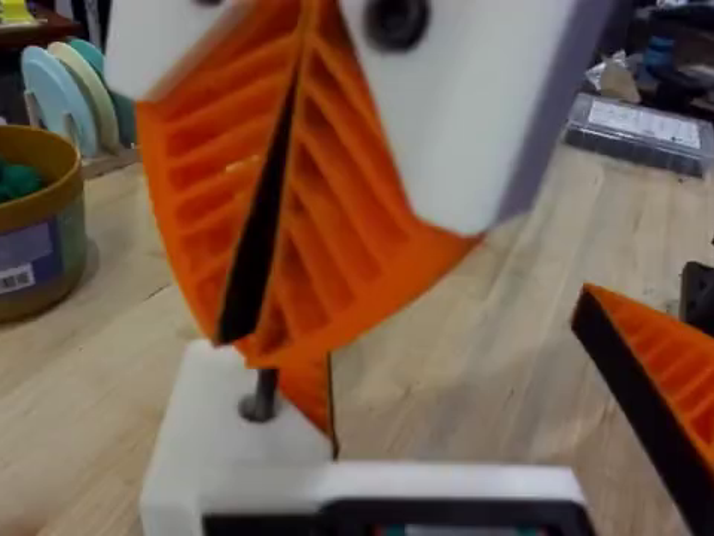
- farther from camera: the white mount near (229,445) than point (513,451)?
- No.
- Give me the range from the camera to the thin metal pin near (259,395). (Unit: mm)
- 122 millimetres.
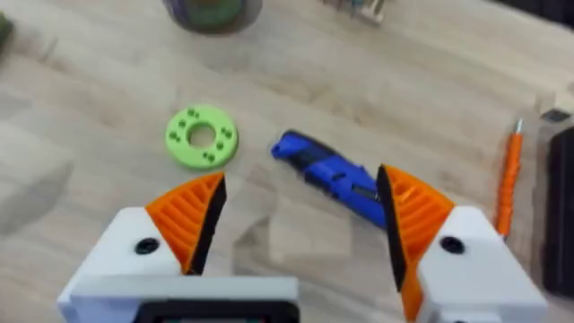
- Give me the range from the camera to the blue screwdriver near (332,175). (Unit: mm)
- 402 millimetres.
